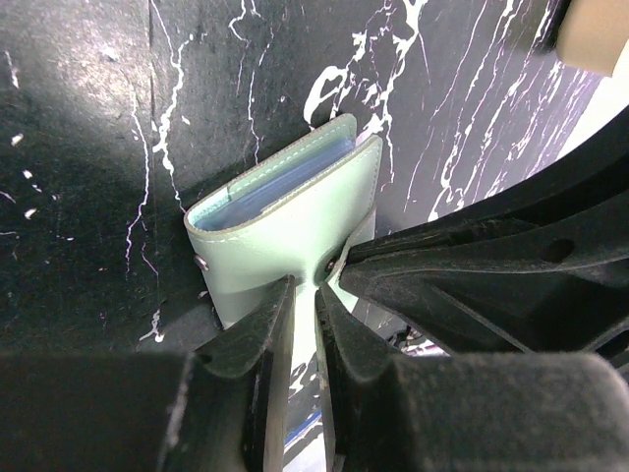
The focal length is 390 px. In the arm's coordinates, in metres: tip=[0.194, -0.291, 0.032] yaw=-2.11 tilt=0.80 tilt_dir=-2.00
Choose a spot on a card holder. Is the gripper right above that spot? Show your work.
Card holder: at (289, 215)
Spot straight below the gripper: (299, 284)
Offset right in the picture ≈ -0.005 m
Offset up in the picture ≈ 0.040 m
Picture right, in the arm's axes = (cos(yaw), sin(yaw)) = (cos(-2.11), sin(-2.11)) = (-0.513, -0.858)
Picture up, in the arm's axes = (-sin(yaw), cos(yaw)) = (0.858, -0.513)
Move = offset right × picture right + offset up × picture up = -0.005 × (-0.513, -0.858) + 0.040 × (0.858, -0.513) = (0.037, -0.016) m
Goal = tip + move = (0.194, -0.291) + (0.037, -0.016) = (0.231, -0.307) m
Distance to move = √(0.037² + (-0.016)²) = 0.040 m
Lined up (within 0.02 m)? 0.040 ≥ 0.02, so no
